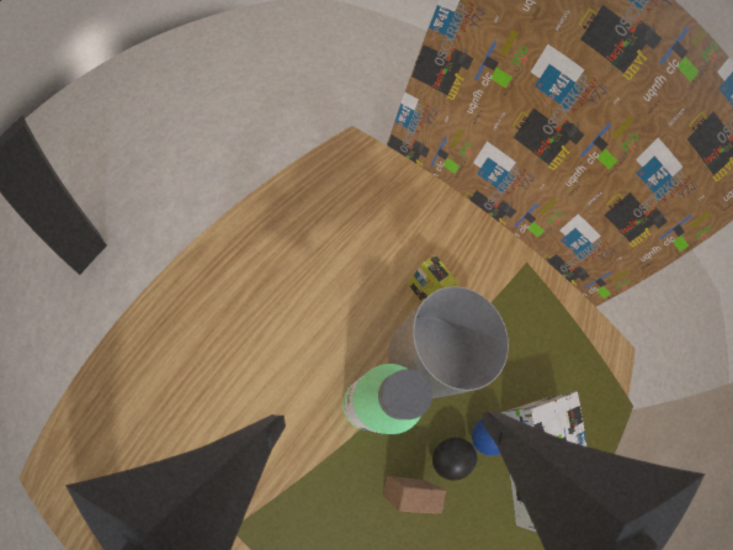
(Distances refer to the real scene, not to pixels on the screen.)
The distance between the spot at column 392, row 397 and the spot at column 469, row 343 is 16.7 cm.
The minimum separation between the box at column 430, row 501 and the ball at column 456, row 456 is 1.1 cm.
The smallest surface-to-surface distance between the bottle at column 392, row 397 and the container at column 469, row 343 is 1.1 cm.
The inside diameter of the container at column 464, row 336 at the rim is 8.7 cm.
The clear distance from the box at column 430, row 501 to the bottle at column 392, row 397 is 4.7 cm.
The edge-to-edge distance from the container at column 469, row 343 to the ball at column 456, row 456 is 4.1 cm.
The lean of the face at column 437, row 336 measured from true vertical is 90 degrees.
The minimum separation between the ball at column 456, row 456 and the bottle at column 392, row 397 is 5.0 cm.
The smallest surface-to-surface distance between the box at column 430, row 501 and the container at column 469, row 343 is 8.2 cm.
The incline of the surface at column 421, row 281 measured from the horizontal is 90 degrees.
